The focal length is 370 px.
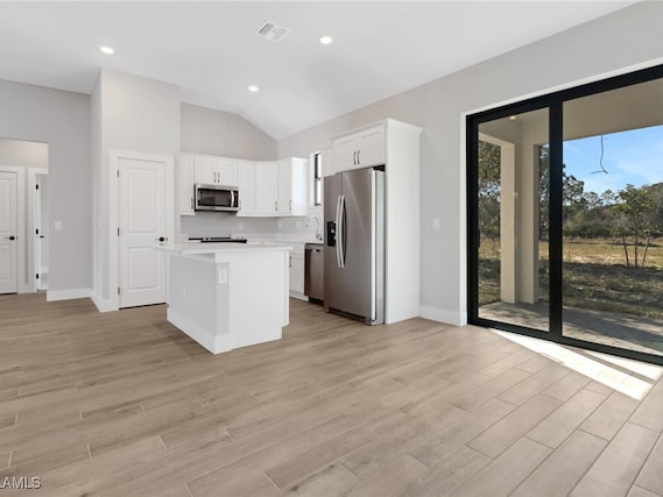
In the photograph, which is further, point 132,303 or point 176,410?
point 132,303

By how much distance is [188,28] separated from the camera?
12.8ft

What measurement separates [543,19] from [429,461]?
360cm

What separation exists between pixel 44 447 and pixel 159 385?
75 cm

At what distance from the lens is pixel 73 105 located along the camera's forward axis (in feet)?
18.8

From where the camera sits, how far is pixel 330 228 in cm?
470

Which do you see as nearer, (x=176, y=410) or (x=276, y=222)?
(x=176, y=410)

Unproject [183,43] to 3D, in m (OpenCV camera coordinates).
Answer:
(-1.68, -2.33, 4.20)

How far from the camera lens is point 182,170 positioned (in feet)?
19.4

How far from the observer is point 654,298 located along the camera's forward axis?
2.97 metres

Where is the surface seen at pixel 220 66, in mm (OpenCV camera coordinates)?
(-1448, -2380, 4836)

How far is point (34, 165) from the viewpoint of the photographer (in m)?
6.43

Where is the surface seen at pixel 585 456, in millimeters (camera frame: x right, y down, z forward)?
(1183, 971, 1710)

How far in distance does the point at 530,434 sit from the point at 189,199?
5.60 meters

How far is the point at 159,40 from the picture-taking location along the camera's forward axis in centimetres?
412

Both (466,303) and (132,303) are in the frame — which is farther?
(132,303)

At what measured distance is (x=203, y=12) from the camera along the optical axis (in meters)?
3.58

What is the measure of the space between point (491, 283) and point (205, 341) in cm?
304

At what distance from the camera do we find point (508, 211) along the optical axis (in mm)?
3924

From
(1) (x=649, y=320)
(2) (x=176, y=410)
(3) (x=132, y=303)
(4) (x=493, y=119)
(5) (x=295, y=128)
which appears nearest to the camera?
(2) (x=176, y=410)

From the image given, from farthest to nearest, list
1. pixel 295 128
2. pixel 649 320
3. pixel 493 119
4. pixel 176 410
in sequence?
pixel 295 128 > pixel 493 119 > pixel 649 320 > pixel 176 410

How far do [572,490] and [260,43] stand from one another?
182 inches

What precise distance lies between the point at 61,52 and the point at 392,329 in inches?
200
